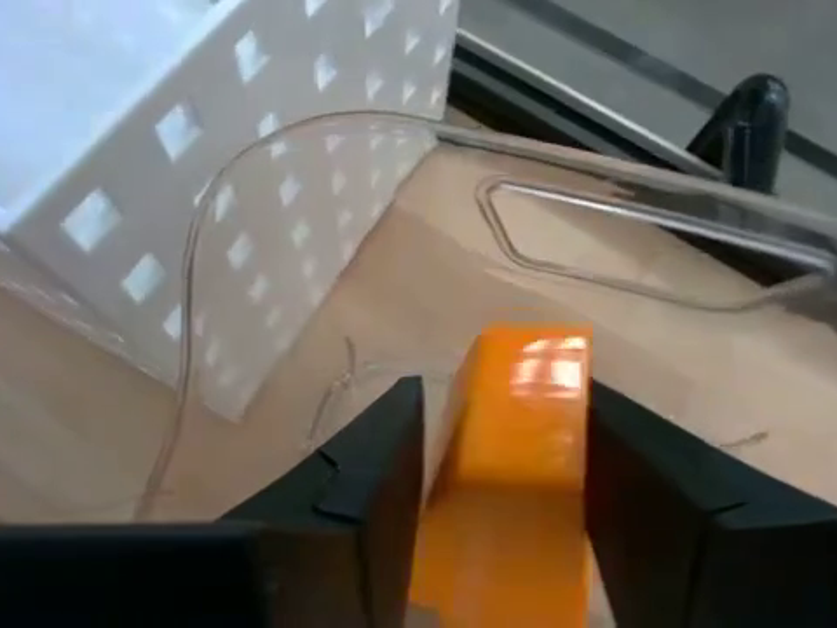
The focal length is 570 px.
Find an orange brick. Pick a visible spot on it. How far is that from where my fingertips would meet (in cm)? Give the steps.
Where the fingertips would meet: pixel (505, 410), depth ≈ 10.9 cm
Orange brick: pixel (518, 410), depth ≈ 9.0 cm
Ahead = object depth - fingertip depth = 9.0 - 10.9 = -1.9 cm
Right of the fingertips ≈ 0.0 cm
Down from the fingertips ≈ -0.3 cm
Straight-line distance = sqrt(ahead^2 + right^2 + down^2) = sqrt((-1.9)^2 + 0.0^2 + (-0.3)^2) = 1.9 cm
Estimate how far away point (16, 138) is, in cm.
21.2
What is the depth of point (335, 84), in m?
0.139
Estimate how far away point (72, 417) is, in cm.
18.0
